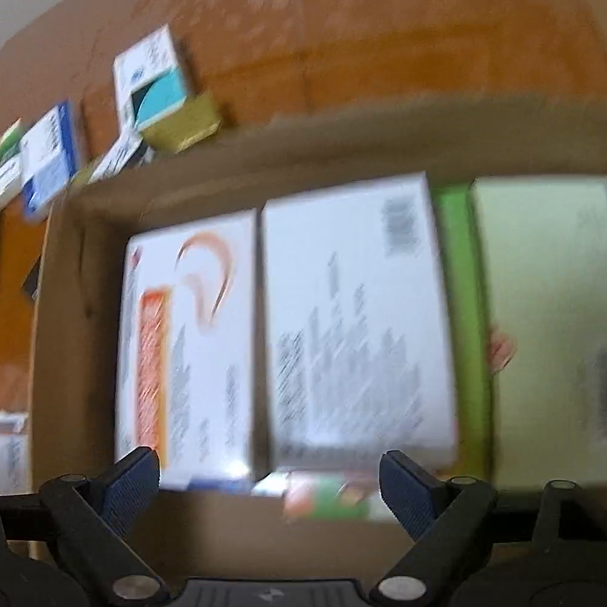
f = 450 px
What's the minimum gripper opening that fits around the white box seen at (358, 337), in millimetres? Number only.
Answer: 74
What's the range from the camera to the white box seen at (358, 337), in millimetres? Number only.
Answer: 173
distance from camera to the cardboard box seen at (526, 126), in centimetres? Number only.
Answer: 14.0
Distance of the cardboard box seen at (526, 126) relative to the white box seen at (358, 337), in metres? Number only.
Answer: 0.112
